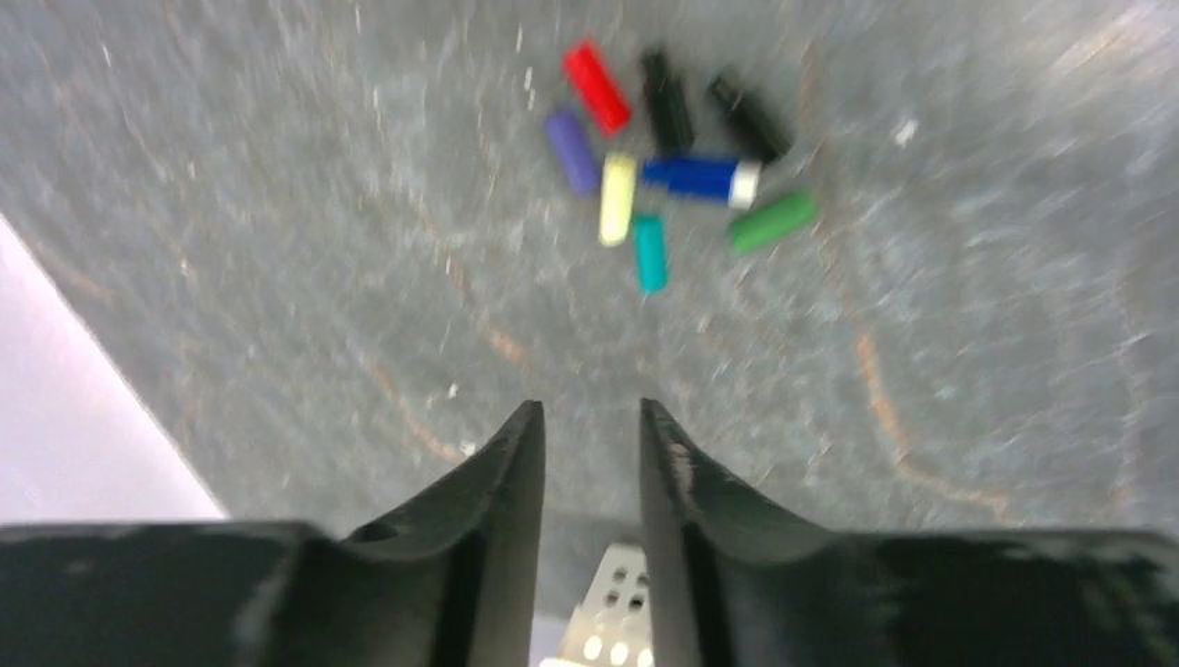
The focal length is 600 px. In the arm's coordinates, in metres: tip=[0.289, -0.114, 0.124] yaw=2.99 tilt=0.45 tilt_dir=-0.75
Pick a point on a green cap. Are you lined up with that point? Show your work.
Green cap: at (768, 223)
Where the gripper would land: (699, 222)
Offset right in the image ~ 0.026 m
Offset up in the image ~ 0.008 m
Image right, in the arm's axes = (cos(yaw), sin(yaw)) = (cos(2.99), sin(2.99)) = (-0.989, 0.151)
Image up, in the arm's axes = (-sin(yaw), cos(yaw)) = (-0.151, -0.989)
Move = offset right * image right + offset up * image up = 0.026 * (-0.989, 0.151) + 0.008 * (-0.151, -0.989) = (-0.027, -0.004) m
Target = tip + move = (0.289, -0.114) + (-0.027, -0.004) = (0.262, -0.118) m
Length of the move = sqrt((-0.027)**2 + (-0.004)**2) = 0.027 m
Lined up (within 0.02 m)? 0.027 >= 0.02, so no
